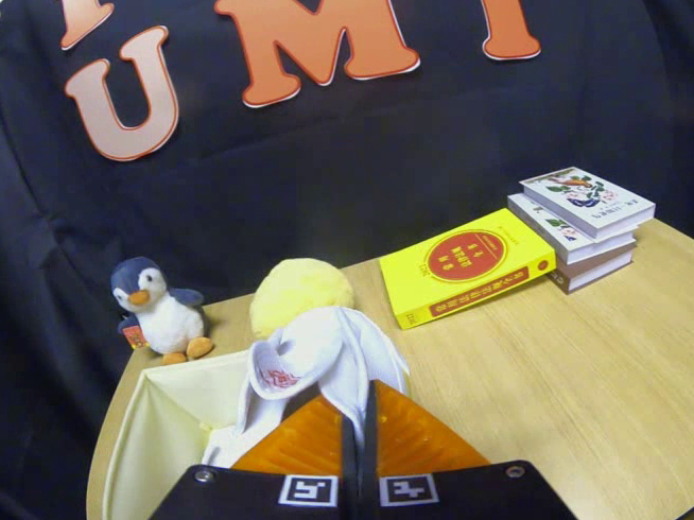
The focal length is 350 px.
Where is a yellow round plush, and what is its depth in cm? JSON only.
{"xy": [307, 283], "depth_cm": 48.7}
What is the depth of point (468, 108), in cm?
65.5
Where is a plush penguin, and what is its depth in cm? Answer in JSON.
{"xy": [165, 308], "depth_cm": 53.4}
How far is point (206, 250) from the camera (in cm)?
78.0
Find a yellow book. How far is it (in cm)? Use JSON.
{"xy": [490, 255], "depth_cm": 51.5}
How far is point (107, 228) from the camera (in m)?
0.749
